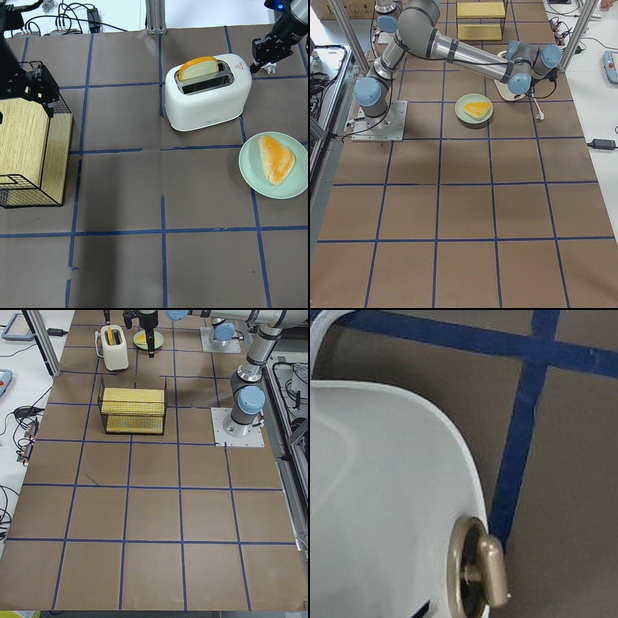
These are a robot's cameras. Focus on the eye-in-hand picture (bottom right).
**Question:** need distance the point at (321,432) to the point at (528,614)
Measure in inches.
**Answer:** 5.4 in

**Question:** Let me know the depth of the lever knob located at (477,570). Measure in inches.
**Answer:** 9.0 in

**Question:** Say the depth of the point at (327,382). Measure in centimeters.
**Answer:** 25.5 cm

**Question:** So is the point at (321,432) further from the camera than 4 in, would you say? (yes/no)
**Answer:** Yes

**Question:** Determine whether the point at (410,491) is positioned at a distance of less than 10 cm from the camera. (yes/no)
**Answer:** No

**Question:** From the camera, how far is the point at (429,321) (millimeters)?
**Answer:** 267 mm

